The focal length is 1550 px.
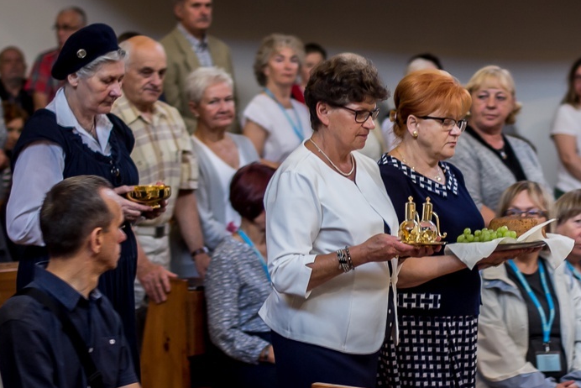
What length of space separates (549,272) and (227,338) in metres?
1.27

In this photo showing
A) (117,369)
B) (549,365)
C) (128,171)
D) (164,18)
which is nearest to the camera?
(117,369)

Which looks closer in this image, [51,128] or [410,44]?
[51,128]

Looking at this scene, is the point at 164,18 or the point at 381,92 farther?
the point at 164,18

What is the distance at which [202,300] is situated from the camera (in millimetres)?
5801

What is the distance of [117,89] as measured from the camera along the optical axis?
4644 millimetres

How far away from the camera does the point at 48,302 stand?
11.8 ft

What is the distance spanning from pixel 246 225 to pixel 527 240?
1.63 metres

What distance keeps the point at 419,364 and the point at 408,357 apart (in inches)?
1.5

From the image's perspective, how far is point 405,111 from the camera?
15.1 feet

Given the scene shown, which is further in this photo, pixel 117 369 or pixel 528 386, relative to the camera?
pixel 528 386

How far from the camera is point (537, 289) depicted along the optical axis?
580 cm

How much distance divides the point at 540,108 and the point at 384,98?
22.8 ft

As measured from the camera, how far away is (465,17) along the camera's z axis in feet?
35.8

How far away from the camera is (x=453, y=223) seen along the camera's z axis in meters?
4.56

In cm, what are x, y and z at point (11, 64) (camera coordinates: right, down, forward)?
(-171, -79, 945)

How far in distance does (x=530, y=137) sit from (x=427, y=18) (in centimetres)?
111

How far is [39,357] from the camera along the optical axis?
3492mm

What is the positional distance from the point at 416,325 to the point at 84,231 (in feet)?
3.97

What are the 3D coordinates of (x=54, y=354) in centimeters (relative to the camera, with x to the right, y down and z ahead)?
(-54, 37, 355)

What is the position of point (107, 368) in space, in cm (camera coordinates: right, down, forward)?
(-44, 42, 377)

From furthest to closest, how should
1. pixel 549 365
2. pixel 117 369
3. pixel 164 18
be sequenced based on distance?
pixel 164 18 → pixel 549 365 → pixel 117 369

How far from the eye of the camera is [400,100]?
183 inches
